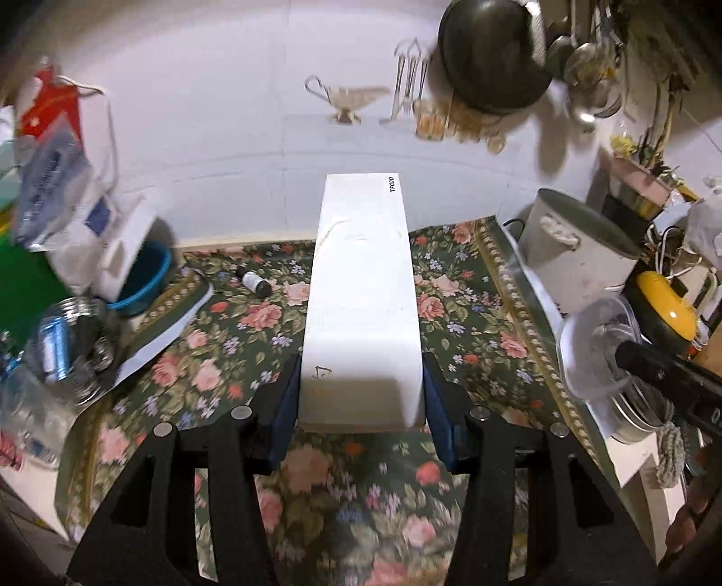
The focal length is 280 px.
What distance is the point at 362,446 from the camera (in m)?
0.270

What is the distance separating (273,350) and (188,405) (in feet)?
0.460

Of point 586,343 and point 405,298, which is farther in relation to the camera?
point 586,343

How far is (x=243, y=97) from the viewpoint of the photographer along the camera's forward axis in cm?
31.7

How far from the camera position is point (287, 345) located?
0.365m

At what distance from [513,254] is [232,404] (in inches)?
20.04

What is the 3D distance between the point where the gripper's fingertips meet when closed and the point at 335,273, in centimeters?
4.5

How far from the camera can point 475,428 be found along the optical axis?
68 millimetres

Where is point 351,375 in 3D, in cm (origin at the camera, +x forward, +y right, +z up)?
(10.5, -0.4, -3.3)

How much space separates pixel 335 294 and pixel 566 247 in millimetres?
414

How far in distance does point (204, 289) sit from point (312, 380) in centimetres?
40.2

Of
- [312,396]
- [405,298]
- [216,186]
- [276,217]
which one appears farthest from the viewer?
[276,217]

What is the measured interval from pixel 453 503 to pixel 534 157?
2.001ft

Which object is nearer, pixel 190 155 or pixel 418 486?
pixel 418 486

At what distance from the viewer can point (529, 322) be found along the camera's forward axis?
41.6 centimetres

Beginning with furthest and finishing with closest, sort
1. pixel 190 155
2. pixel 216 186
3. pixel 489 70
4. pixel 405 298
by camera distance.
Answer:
1. pixel 216 186
2. pixel 190 155
3. pixel 489 70
4. pixel 405 298

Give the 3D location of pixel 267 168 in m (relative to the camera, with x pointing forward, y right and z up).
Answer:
(0.407, -0.154, 0.200)

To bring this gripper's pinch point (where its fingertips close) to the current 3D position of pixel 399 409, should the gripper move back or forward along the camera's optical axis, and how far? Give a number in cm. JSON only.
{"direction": "back", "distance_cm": 3.2}

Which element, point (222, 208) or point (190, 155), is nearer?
point (190, 155)

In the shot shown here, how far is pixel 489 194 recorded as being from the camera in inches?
19.63

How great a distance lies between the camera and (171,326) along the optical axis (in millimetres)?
352

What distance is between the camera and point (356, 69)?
0.318m

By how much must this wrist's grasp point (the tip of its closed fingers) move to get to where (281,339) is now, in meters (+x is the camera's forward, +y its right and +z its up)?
(0.241, -0.110, -0.034)

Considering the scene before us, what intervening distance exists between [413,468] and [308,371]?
23.1 centimetres

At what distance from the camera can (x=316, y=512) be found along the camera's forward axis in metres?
0.207

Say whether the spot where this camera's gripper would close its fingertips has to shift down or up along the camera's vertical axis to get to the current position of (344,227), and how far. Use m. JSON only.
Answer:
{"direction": "up", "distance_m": 0.069}

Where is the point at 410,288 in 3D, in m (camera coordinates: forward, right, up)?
(0.128, 0.023, 0.001)
